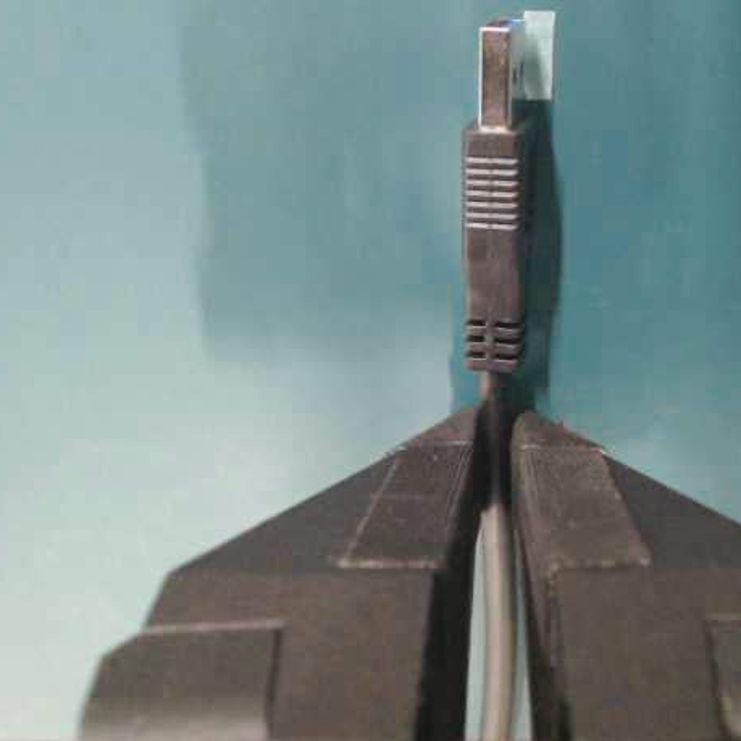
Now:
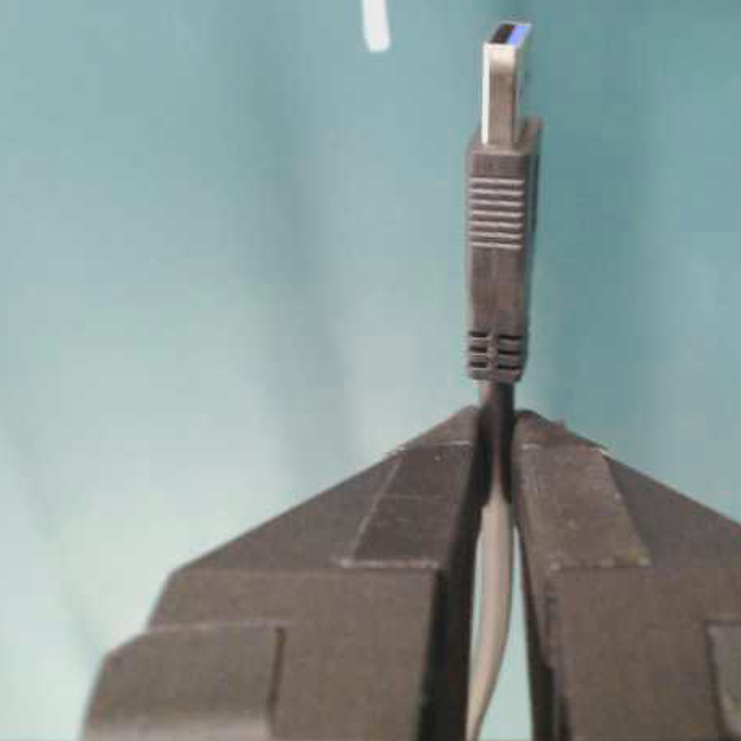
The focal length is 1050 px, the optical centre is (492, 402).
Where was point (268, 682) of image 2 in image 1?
on the gripper
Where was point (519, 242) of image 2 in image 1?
moved
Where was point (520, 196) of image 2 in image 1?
moved
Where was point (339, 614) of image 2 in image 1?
on the gripper
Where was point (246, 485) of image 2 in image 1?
hidden
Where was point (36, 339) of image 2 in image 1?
out of view
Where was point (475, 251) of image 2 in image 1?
moved
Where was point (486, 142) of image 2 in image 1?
moved
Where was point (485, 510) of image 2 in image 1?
moved
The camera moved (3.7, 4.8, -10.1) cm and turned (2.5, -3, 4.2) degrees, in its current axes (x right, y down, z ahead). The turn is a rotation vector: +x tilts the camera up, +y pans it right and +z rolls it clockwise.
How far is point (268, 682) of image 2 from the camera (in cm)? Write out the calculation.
Same point in image 1: it moves with the camera, so can't triangulate
Depth by eye ≈ 7.9 cm
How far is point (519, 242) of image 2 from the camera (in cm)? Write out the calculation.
Same point in image 1: it moved, so can't triangulate
Depth by eye ≈ 12.9 cm
